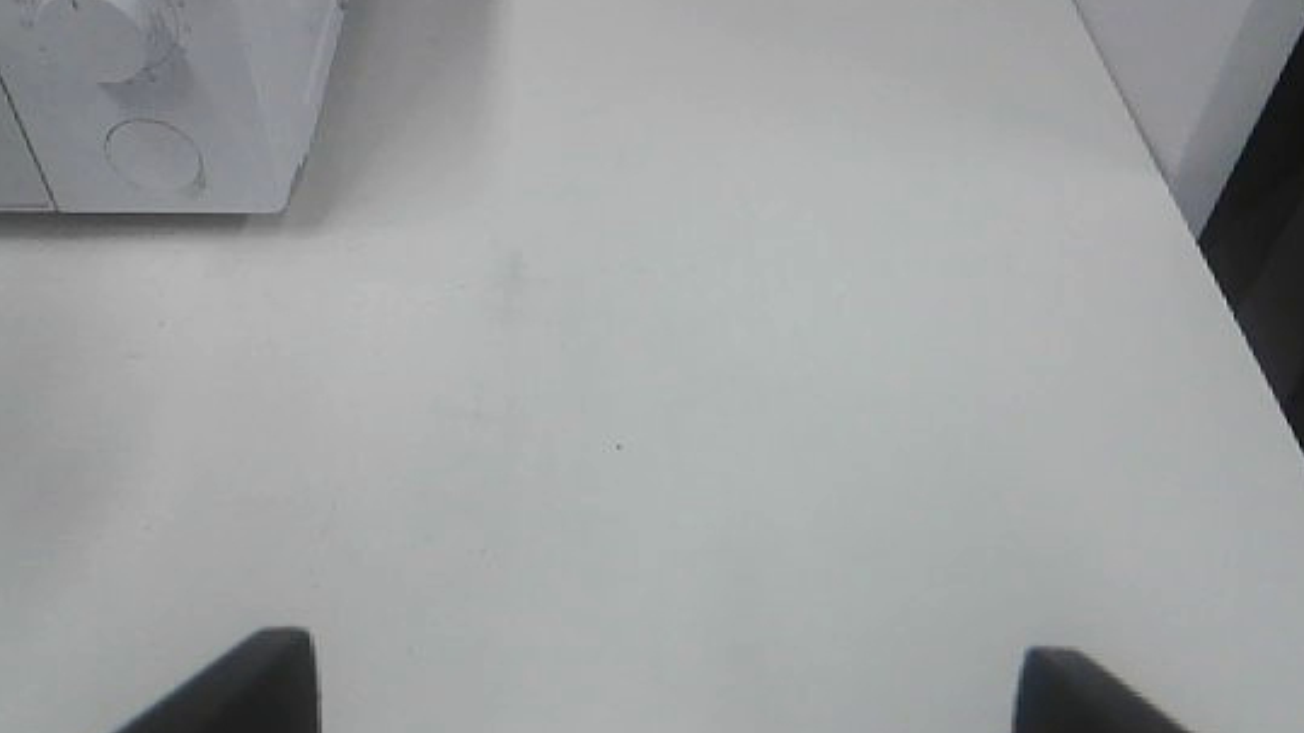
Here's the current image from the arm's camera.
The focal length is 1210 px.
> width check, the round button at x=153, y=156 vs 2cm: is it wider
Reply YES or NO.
YES
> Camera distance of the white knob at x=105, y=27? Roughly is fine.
I'd estimate 42cm.
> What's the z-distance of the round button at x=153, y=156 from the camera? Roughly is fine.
That's 47cm.
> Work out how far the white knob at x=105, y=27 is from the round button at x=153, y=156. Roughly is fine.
Somewhere around 7cm.
